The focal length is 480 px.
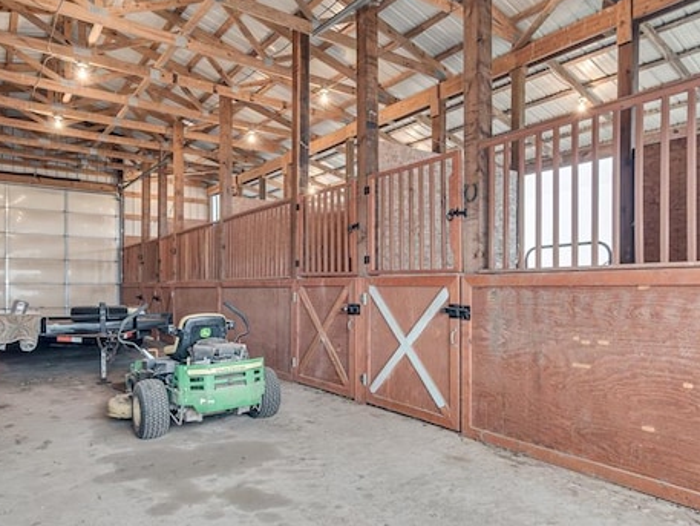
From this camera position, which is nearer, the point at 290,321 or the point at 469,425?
the point at 469,425

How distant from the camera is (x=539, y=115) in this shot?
899cm

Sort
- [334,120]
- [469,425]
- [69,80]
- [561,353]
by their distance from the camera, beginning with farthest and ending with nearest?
[334,120]
[69,80]
[469,425]
[561,353]

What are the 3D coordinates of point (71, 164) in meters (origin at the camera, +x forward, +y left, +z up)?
(13.85, 8.01, 2.79)

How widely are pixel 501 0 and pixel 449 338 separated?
4.84 meters

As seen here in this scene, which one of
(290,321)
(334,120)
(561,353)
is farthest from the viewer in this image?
(334,120)

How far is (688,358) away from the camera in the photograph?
2.71 meters

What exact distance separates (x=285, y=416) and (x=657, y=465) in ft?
10.1

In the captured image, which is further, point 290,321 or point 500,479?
point 290,321

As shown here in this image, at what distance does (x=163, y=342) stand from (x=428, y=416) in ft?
23.5

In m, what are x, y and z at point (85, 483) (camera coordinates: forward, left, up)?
(2.96, 1.67, -1.39)

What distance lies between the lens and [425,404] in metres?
4.39

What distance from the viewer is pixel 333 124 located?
1156cm

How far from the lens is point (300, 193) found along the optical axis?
6477mm

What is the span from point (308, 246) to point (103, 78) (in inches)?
205

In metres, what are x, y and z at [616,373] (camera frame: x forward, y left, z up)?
(3.02, -1.68, -0.70)

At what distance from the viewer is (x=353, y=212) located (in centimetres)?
538

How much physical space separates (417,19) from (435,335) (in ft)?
16.8

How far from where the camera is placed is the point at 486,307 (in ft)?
12.7

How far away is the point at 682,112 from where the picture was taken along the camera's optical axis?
27.7ft

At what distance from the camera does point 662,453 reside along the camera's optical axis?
2.78 m

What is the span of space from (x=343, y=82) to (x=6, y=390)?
7.08 m

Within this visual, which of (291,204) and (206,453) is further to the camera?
(291,204)
